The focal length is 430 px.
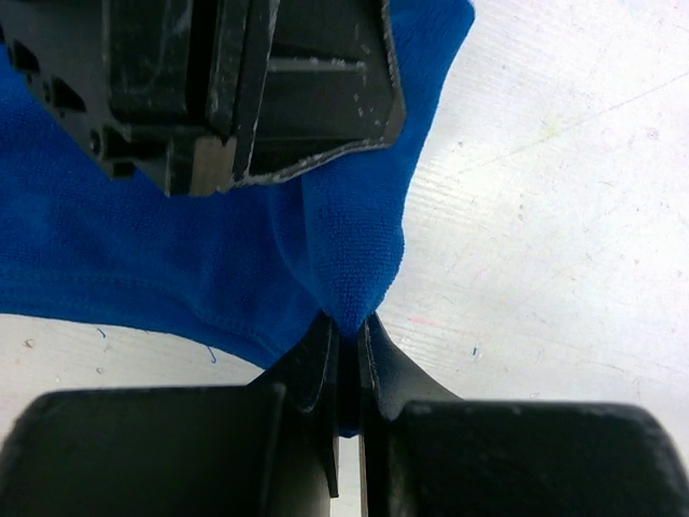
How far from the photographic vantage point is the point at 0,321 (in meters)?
0.19

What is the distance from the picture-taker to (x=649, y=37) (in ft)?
0.70

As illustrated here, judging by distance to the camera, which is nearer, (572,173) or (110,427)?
(110,427)

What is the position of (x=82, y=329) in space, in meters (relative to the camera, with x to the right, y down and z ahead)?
(-0.124, 0.029, 0.192)

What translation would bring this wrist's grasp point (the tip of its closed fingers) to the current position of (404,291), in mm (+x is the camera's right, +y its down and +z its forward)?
(27, -5, 62)

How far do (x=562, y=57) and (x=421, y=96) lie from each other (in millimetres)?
116

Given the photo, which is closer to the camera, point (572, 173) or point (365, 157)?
point (365, 157)

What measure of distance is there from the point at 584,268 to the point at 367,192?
157 mm

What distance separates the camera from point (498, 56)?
0.668 feet

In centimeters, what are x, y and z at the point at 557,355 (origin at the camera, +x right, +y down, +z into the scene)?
(11.0, 4.9, 22.7)

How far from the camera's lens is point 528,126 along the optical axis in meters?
0.21

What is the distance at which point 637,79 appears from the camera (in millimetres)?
215

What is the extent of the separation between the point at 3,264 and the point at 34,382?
0.06 meters

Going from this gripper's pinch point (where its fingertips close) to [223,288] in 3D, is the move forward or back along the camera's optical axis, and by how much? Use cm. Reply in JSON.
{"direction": "forward", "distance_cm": 3.0}

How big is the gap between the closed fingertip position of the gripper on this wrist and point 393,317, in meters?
0.07

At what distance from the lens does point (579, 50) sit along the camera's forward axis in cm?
20.9

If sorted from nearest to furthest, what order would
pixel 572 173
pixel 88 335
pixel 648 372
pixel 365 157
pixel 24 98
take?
pixel 365 157 → pixel 24 98 → pixel 88 335 → pixel 572 173 → pixel 648 372

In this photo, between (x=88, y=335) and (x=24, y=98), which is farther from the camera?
(x=88, y=335)

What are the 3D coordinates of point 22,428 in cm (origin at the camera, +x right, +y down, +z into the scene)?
(-2.5, 1.2, 3.2)

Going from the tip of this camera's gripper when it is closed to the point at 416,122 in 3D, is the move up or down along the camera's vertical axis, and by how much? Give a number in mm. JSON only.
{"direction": "up", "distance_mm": 65}

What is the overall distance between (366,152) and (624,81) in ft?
0.57

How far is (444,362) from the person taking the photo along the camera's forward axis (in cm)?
21.9

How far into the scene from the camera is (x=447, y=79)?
201mm

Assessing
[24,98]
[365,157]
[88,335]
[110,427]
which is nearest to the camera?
[110,427]

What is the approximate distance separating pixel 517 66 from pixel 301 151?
6.12 inches

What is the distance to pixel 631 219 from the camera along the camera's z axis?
0.22 metres
